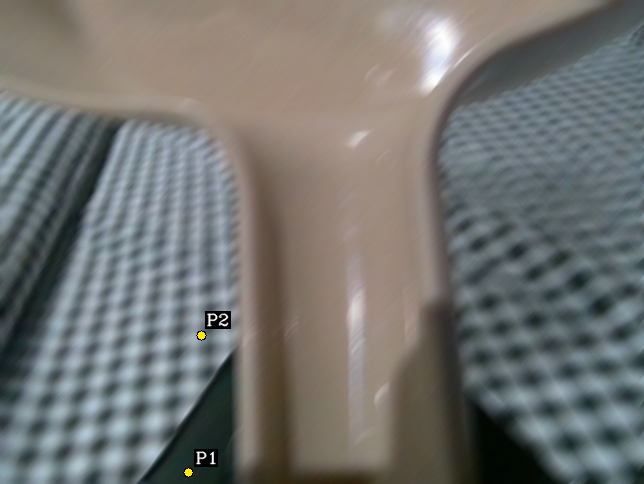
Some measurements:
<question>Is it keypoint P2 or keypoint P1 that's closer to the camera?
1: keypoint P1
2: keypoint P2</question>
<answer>1</answer>
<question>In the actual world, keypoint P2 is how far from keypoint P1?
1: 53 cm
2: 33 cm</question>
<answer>2</answer>
